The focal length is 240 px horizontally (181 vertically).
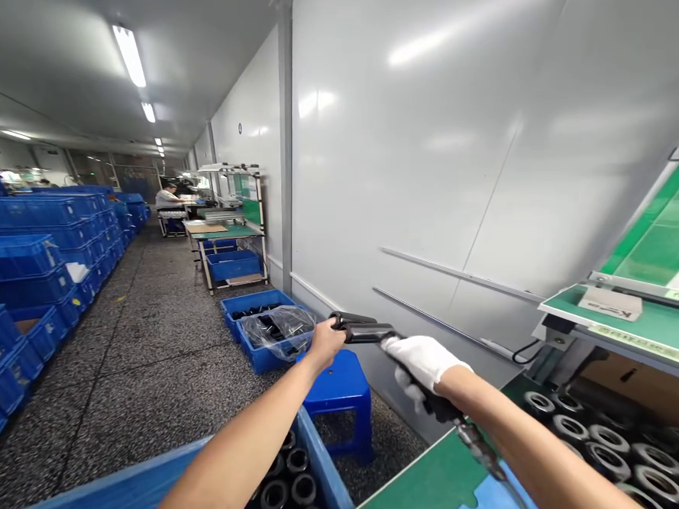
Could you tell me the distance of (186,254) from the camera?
13.960 ft

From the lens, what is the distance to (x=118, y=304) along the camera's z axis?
2.56m

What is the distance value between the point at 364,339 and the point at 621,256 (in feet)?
1.94

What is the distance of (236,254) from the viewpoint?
288.2 centimetres

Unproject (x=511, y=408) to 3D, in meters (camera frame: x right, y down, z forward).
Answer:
(0.161, 0.193, 0.225)

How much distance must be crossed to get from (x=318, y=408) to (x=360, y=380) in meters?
0.21

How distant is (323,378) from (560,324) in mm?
902

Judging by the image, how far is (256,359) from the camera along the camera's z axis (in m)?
1.52

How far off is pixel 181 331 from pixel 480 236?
2.46 m

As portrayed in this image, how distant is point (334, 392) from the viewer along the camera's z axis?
3.087 feet

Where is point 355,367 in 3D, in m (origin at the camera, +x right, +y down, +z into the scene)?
(0.069, 0.668, 1.044)

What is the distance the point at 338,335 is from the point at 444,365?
25.2 cm

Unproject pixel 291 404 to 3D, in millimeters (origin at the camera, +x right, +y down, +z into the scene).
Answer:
(-74, 306, 356)

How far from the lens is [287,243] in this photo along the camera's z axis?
2.13m

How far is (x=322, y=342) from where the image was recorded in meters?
0.46

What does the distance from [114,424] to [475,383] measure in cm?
197.5

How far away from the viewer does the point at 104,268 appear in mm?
3024

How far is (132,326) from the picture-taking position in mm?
2153
